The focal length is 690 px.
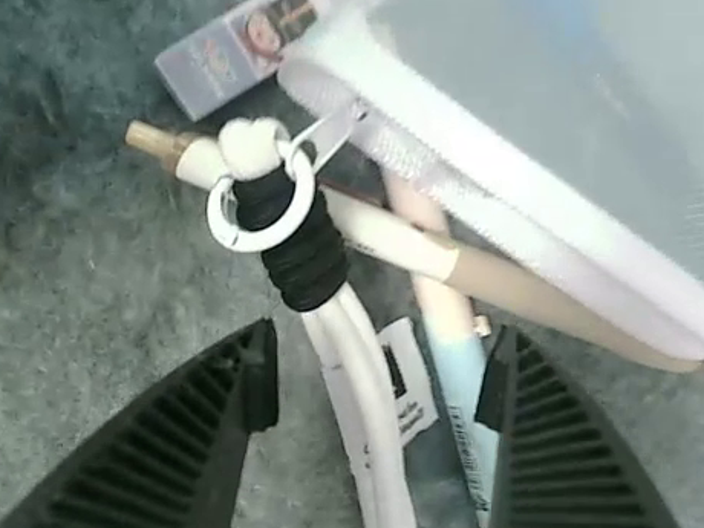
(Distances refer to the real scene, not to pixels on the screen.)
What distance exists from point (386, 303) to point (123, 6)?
96mm

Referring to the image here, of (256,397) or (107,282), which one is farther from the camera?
(107,282)

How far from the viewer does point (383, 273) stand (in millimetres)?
174

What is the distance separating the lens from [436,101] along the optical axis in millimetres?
133

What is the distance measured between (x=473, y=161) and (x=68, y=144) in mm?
93

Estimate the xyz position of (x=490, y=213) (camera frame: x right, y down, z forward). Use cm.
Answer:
(2.9, -1.1, 14.7)

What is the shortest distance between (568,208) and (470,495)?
0.080 meters

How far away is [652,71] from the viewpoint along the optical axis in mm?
186

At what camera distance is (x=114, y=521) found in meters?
0.084

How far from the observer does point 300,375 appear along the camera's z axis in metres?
0.169

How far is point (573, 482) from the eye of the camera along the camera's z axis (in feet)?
0.308

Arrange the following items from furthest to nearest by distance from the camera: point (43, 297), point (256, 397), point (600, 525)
1. point (43, 297)
2. point (256, 397)
3. point (600, 525)

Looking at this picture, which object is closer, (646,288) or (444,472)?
(646,288)

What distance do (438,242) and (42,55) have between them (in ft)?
0.336

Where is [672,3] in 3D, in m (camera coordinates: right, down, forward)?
(0.087, -0.071, 0.187)

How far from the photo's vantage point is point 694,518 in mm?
191

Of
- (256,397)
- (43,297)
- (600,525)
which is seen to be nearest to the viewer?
(600,525)

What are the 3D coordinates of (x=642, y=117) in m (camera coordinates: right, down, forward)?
(0.077, -0.039, 0.185)

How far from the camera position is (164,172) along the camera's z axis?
0.533ft

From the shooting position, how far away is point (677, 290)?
14.2 cm

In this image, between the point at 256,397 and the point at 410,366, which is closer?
the point at 256,397

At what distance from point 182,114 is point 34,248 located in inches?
1.82

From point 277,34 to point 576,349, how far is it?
0.361 ft
